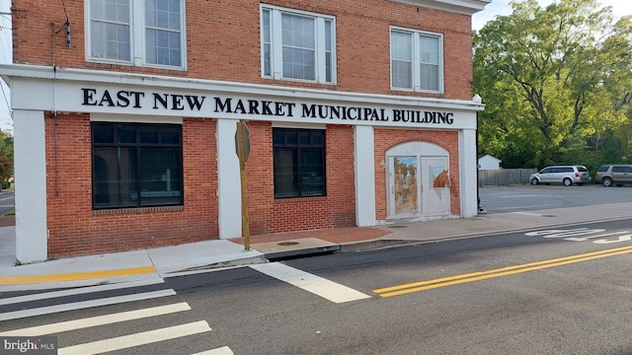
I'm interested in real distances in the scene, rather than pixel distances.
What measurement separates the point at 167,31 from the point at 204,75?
1.40 m

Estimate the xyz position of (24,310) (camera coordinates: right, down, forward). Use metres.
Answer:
(-4.01, 1.83, 6.00)

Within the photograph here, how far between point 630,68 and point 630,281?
133 ft

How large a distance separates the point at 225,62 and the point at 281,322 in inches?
317

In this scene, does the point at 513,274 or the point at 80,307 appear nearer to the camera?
the point at 80,307

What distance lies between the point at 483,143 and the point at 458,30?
36.4 meters

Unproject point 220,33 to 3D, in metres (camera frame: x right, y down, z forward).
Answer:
(-2.47, -3.75, 11.30)

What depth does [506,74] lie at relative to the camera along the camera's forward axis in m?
40.5

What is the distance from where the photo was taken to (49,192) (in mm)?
9492

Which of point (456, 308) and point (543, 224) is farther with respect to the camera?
point (543, 224)

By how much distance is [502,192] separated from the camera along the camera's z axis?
2988 centimetres

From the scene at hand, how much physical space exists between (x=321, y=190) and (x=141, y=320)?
8116 mm

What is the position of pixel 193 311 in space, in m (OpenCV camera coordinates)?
(-1.60, 1.75, 5.69)

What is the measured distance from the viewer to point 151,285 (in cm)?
724

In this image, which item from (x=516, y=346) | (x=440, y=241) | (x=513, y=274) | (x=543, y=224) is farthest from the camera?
(x=543, y=224)

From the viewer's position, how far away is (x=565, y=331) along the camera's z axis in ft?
15.4

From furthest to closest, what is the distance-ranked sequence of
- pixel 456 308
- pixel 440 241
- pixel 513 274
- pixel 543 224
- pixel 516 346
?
pixel 543 224 → pixel 440 241 → pixel 513 274 → pixel 456 308 → pixel 516 346

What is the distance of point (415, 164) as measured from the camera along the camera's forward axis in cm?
1441

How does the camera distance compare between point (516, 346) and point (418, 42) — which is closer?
point (516, 346)

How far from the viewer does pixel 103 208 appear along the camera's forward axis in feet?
33.0

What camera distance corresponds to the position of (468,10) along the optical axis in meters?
15.2

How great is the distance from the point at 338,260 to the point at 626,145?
138 ft

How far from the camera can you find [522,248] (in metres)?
9.65
